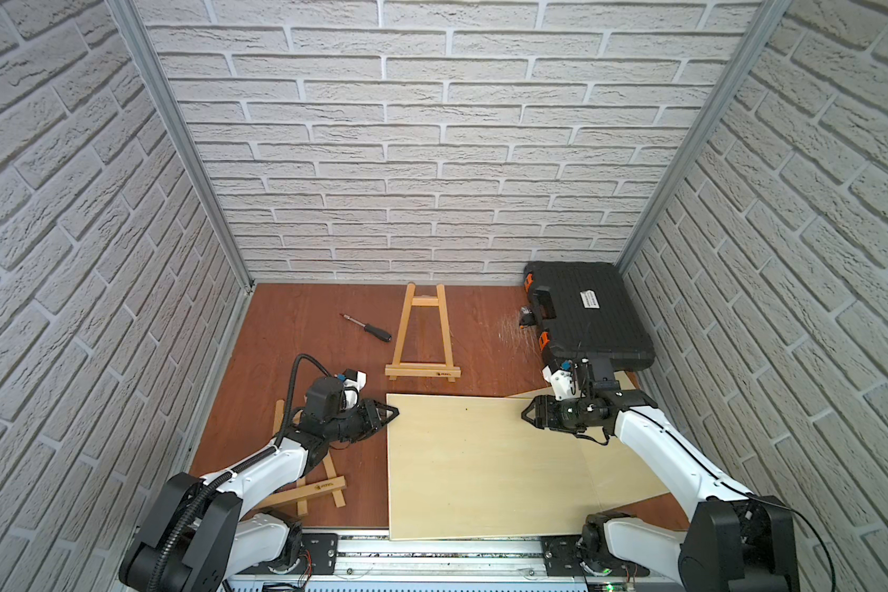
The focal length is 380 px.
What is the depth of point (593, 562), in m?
0.683
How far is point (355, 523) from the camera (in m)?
0.798
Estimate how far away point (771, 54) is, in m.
0.724
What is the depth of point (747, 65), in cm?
76.0
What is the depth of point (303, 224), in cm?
110.5
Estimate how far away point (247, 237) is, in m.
1.141
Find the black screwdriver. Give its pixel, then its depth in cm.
(381, 334), 109.0 cm
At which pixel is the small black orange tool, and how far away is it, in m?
(527, 318), 1.131 m
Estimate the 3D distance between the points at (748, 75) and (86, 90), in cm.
123.4
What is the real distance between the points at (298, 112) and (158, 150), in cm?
31.4
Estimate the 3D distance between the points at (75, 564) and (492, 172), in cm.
115.2
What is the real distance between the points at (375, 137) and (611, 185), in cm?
62.9
